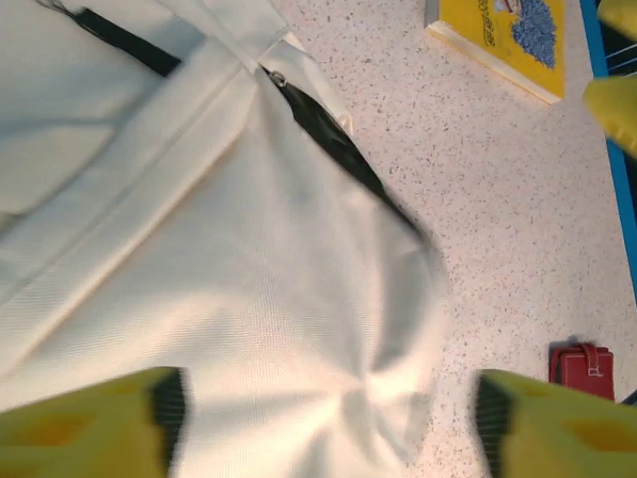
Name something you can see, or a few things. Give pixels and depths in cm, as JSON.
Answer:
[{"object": "yellow book", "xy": [503, 30], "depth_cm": 43.3}]

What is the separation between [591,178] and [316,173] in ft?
1.506

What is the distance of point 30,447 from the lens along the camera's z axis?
62 mm

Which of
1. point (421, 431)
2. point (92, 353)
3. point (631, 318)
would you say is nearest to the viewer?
point (92, 353)

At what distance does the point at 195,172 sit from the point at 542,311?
1.331 ft

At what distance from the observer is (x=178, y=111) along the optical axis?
0.203 m

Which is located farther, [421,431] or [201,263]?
[421,431]

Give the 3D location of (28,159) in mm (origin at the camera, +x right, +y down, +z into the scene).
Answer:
(-125, -34, 178)

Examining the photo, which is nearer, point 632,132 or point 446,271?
point 632,132

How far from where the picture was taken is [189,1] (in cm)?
23.1

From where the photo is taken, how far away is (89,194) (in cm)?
18.6

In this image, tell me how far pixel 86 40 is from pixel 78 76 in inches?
0.81

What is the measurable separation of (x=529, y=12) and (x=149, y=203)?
483 millimetres

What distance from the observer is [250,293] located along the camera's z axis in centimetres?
22.4

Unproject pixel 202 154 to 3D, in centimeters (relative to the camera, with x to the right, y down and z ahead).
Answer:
(-5.8, -4.3, 20.9)

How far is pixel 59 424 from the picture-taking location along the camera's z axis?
0.072 metres

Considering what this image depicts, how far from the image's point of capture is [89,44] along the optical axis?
0.200 m

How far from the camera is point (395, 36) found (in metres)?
0.374
